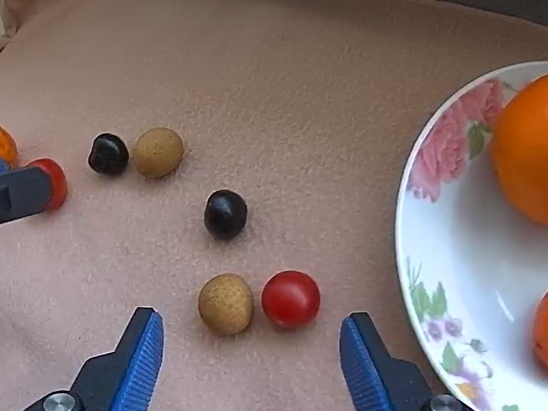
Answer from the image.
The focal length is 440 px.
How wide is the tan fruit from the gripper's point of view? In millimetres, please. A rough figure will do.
About 25 millimeters across.
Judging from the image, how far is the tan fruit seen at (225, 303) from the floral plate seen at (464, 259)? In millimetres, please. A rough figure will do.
About 104 millimeters apart.
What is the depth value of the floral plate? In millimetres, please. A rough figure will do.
167 millimeters, roughly.
